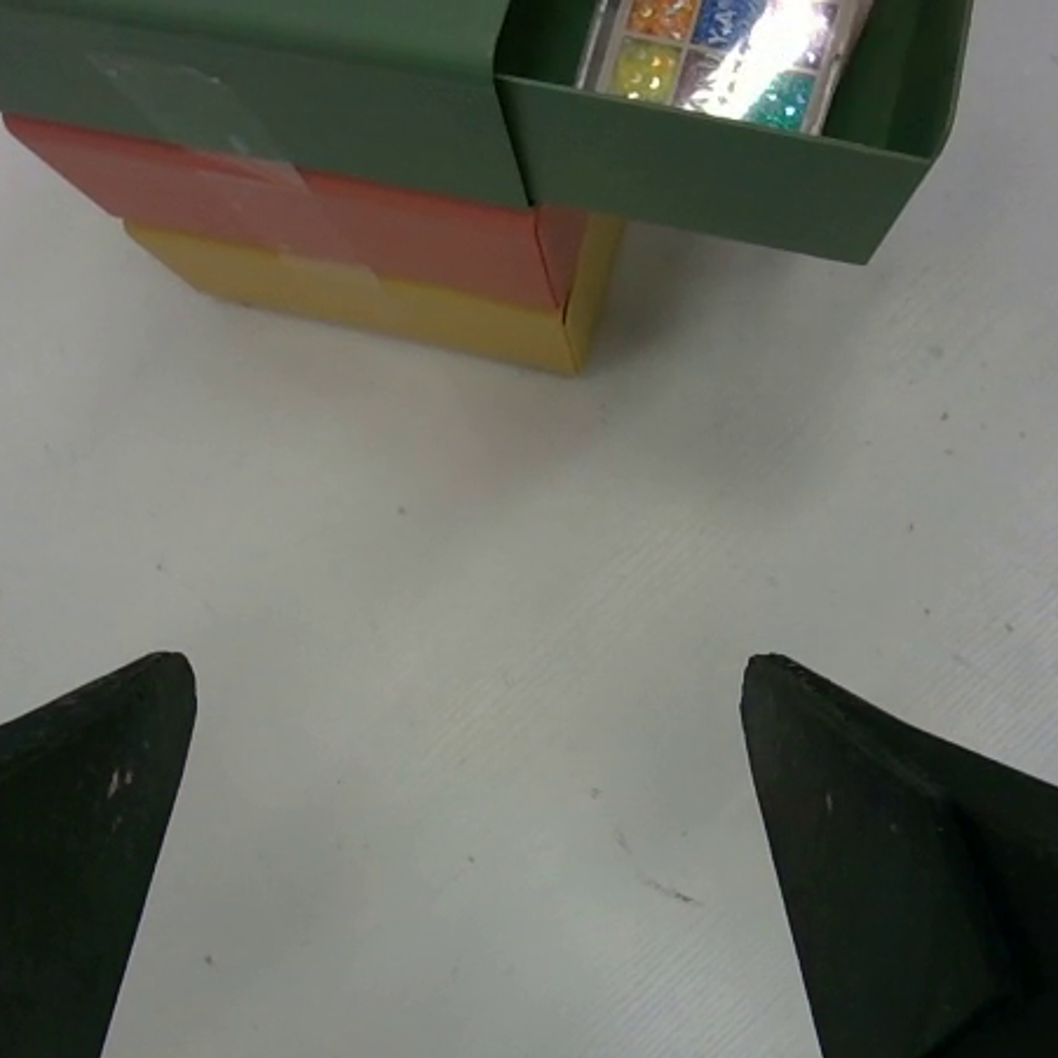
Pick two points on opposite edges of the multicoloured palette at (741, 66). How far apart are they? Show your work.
True size ≈ 7.0 cm
Opposite edges: (587, 66), (838, 66)
Apparent size = 838 - 587 = 251 px
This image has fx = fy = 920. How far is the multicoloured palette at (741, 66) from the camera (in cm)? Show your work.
Depth = focal length * true size / apparent size = 920 * 7.0 / 251 = 25.7 cm
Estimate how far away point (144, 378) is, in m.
0.46
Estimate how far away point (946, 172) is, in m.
0.40
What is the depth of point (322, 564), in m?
0.43
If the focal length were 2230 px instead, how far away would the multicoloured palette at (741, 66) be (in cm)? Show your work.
Depth = focal length * true size / apparent size = 2230 * 7.0 / 251 = 62.2 cm
